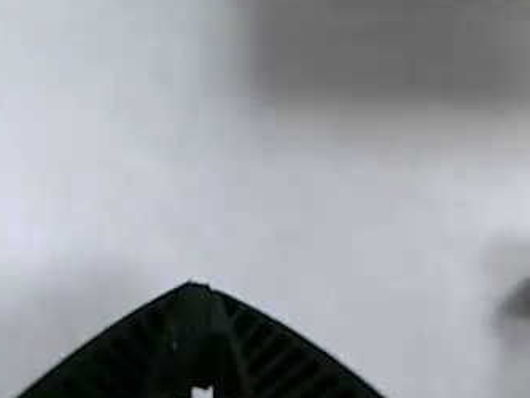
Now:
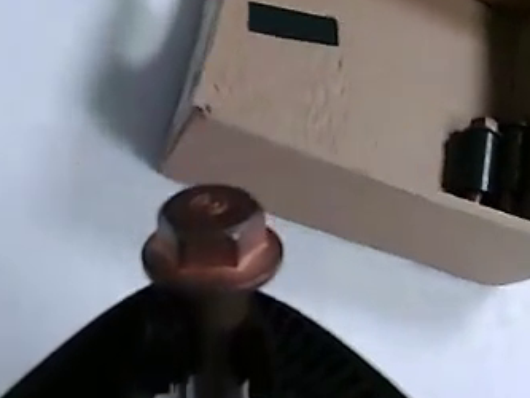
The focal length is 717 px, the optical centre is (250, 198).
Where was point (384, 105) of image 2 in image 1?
out of view
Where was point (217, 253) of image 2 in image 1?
moved
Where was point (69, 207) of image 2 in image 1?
[282, 79]
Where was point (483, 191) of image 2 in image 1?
out of view
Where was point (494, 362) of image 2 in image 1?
out of view
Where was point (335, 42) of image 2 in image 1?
out of view
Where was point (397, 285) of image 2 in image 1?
out of view
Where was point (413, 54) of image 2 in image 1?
out of view
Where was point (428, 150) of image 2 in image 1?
out of view
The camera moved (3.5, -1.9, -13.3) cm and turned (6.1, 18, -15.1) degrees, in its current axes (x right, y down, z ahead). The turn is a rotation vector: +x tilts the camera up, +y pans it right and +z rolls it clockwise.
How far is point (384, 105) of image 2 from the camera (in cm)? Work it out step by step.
Same point in image 1: out of view, so can't triangulate
Depth by eye ≈ 39.2 cm
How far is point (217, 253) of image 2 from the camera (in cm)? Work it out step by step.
Same point in image 1: it moved, so can't triangulate
Depth by eye ≈ 11.0 cm
